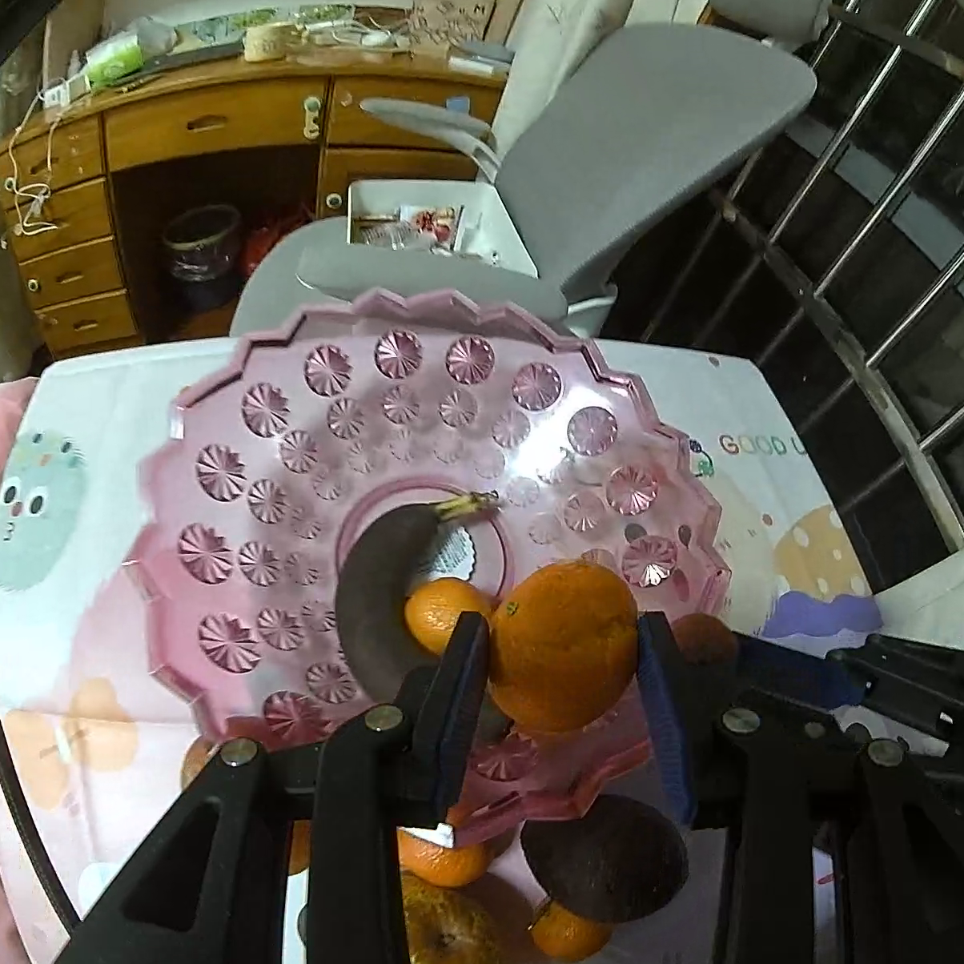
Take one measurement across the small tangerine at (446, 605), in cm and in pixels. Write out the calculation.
Actual size: about 3.5 cm
Edge pixels: (410, 633), (473, 586)
Apparent size = sqrt((473 - 410)^2 + (633 - 586)^2) = 79 px
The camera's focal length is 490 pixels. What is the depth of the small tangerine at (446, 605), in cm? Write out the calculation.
Depth = focal length * actual size / apparent size = 490 * 3.5 / 79 = 21.7 cm
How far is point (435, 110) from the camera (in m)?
0.621
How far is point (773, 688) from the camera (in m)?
0.154
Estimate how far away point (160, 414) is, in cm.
24.1
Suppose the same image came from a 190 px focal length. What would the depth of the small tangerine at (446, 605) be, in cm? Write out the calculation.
Depth = focal length * actual size / apparent size = 190 * 3.5 / 79 = 8.4 cm
